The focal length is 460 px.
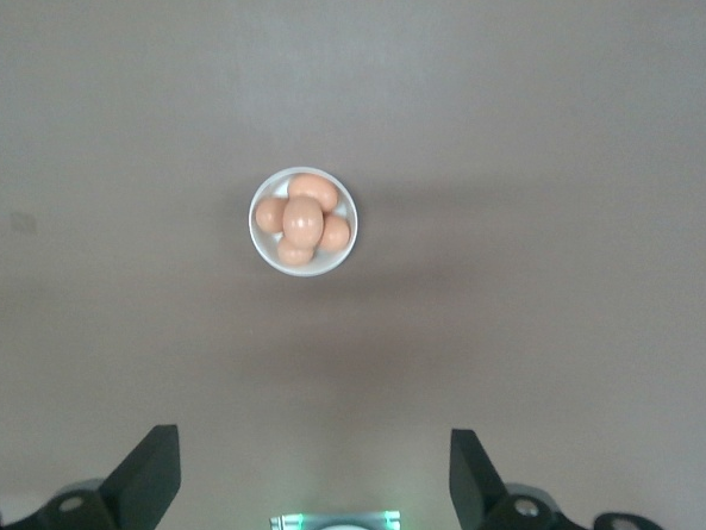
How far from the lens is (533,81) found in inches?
19.87

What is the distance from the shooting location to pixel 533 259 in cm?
56.6

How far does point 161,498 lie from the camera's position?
133 millimetres

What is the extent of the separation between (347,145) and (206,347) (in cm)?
31.4

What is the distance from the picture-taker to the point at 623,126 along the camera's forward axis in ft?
1.703

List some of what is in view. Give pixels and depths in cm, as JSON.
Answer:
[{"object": "smooth orange-brown egg", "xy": [301, 219], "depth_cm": 48.2}]

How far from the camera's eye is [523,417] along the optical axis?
0.633 metres

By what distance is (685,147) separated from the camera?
20.72 inches

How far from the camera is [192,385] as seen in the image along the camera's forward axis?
24.26 inches

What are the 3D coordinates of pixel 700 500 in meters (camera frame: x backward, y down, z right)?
(-0.676, 0.349, 0.514)

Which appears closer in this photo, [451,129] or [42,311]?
[451,129]

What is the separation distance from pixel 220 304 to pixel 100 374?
20.0 centimetres

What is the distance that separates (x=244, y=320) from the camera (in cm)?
58.9

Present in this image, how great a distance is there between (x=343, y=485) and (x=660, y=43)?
26.72 inches

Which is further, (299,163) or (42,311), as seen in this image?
(42,311)

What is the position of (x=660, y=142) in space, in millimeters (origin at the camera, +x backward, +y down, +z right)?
(-524, -140, 350)

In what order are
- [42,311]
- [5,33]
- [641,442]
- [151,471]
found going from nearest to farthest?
[151,471]
[5,33]
[42,311]
[641,442]

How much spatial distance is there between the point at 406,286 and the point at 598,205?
246 mm
